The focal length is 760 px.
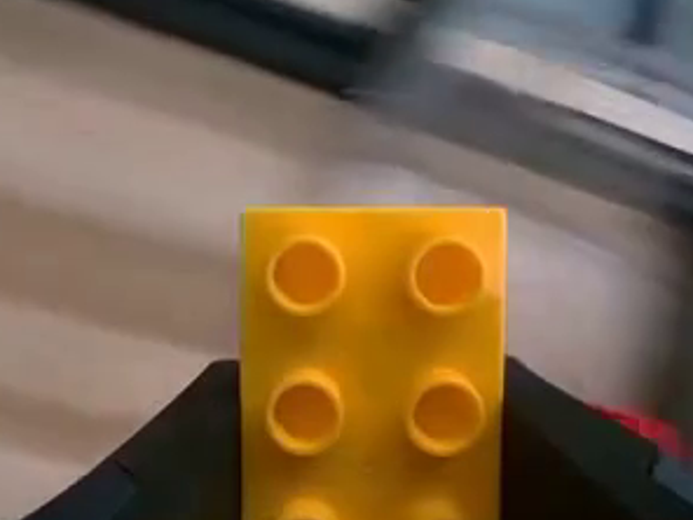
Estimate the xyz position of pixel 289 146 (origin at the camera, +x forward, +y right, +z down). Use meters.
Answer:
(0.265, -0.021, -0.040)

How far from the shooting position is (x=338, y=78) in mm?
265

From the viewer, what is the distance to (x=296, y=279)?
0.087 meters

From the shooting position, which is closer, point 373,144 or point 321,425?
point 321,425

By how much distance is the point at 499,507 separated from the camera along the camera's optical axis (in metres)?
0.091

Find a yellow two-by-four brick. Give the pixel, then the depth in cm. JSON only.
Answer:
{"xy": [371, 434], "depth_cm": 8.7}

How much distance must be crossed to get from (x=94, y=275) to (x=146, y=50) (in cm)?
7.7

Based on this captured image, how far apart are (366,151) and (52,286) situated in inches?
4.65

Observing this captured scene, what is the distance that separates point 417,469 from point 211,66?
0.656 ft

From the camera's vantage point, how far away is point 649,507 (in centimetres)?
6.5

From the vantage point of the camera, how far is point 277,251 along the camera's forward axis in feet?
0.284

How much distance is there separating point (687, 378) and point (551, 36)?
0.473 ft

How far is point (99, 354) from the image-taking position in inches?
9.39

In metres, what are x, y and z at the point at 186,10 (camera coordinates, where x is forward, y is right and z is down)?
(0.246, -0.053, -0.082)

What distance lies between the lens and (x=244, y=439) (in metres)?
0.087

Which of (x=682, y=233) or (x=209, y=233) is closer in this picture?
(x=209, y=233)

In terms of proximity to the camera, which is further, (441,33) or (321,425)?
(441,33)

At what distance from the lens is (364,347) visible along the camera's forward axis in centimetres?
8.7
